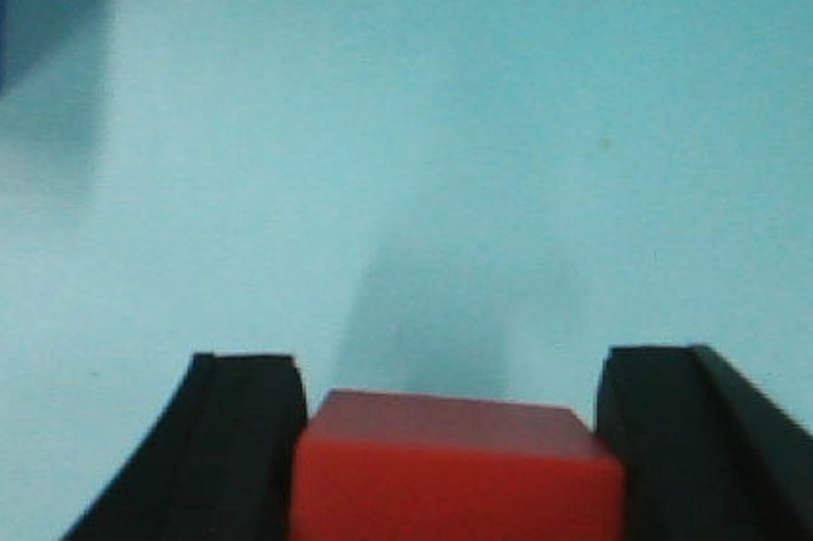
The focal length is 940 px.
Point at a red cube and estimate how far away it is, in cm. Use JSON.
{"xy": [450, 515], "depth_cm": 9.1}
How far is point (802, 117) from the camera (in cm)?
16.6
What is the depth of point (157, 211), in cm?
16.1
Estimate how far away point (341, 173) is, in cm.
16.3
